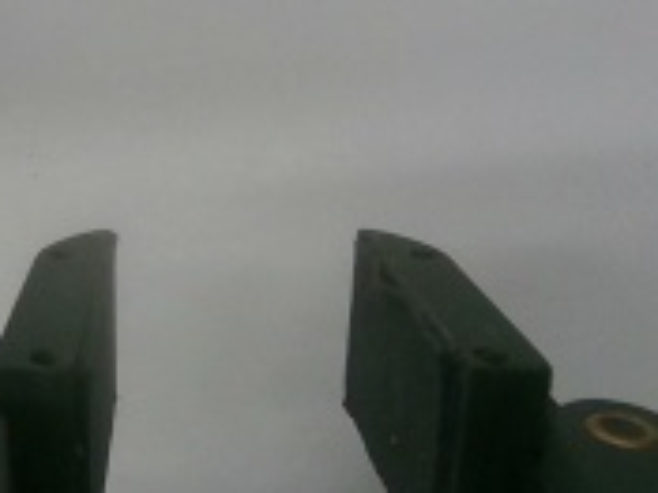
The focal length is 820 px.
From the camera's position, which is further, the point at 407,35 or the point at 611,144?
the point at 407,35

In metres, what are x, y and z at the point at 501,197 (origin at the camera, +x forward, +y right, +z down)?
(0.149, 0.029, -0.008)

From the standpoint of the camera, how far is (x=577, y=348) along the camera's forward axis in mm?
132

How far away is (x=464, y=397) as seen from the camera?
0.075 meters

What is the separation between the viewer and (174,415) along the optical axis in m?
0.139

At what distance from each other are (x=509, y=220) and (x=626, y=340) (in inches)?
1.08

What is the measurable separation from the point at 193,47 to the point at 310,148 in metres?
0.048

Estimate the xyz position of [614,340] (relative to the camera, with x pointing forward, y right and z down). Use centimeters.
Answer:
(13.1, 4.1, 1.4)

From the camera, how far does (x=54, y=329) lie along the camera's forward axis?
0.076 meters

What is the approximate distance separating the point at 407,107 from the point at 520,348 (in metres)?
0.095

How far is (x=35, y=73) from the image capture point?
0.203 meters

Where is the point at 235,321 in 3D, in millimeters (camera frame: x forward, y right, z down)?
(147, -17, 14)

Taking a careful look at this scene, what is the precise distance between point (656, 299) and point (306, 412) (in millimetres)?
55

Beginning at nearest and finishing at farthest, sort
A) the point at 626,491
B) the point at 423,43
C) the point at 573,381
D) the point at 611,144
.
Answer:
1. the point at 626,491
2. the point at 573,381
3. the point at 611,144
4. the point at 423,43

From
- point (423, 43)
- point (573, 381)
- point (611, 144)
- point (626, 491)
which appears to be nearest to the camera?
point (626, 491)

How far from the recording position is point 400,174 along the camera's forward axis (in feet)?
0.516

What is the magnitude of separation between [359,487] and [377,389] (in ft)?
0.123

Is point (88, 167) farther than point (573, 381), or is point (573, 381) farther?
point (88, 167)

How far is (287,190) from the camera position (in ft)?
0.529

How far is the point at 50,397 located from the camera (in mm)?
70

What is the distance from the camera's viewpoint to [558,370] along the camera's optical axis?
5.14 inches

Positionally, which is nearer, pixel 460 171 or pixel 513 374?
pixel 513 374

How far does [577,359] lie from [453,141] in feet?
0.156
